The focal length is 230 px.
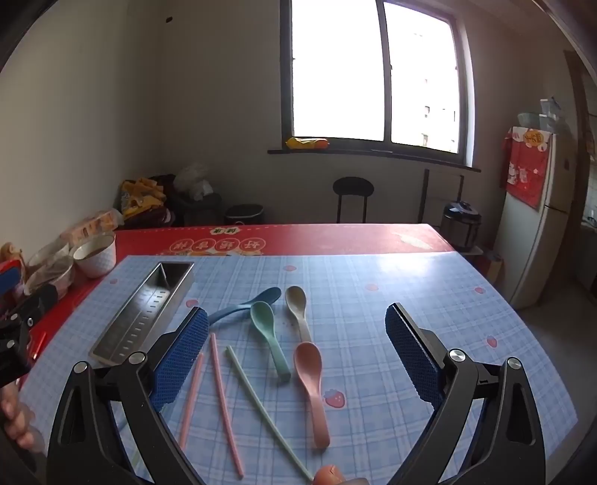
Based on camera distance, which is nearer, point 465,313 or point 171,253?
point 465,313

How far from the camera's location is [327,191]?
139.2 cm

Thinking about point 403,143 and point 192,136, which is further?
point 403,143

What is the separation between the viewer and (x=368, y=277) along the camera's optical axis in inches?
18.42

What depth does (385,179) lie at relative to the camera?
1.356 meters

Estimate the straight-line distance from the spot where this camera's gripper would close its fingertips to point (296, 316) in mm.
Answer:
235

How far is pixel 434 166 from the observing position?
1.297m

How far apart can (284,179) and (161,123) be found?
928mm

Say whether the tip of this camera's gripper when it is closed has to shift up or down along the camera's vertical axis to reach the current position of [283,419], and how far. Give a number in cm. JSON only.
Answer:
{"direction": "down", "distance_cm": 16.2}

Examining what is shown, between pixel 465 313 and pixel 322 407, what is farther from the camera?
pixel 465 313

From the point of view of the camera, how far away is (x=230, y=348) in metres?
0.304

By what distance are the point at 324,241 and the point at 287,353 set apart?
0.371 meters

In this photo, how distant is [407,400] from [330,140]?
4.781 ft

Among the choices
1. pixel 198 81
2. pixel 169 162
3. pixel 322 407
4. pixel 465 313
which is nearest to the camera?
pixel 322 407

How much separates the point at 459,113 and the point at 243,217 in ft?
5.825

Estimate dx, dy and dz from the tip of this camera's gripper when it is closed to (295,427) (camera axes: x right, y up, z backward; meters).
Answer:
(0.000, -0.167, -0.074)

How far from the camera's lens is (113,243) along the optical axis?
492mm

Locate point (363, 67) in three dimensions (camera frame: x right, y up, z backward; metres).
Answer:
(0.461, 1.205, -1.143)

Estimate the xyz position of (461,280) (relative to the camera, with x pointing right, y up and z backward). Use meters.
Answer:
(0.388, -0.075, -0.429)

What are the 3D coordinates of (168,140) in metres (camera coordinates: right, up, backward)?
(-0.827, 0.702, -1.230)

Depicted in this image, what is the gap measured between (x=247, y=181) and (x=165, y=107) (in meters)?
0.791

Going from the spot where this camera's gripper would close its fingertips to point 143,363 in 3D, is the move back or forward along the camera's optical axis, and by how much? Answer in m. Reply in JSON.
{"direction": "back", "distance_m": 0.069}

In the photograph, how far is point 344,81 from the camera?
120.0cm

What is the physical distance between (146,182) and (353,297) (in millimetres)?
1145

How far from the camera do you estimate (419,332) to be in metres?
0.077

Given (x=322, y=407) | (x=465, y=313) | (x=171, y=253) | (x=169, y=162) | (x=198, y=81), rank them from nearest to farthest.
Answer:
(x=322, y=407) → (x=465, y=313) → (x=171, y=253) → (x=198, y=81) → (x=169, y=162)

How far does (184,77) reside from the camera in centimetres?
104.8
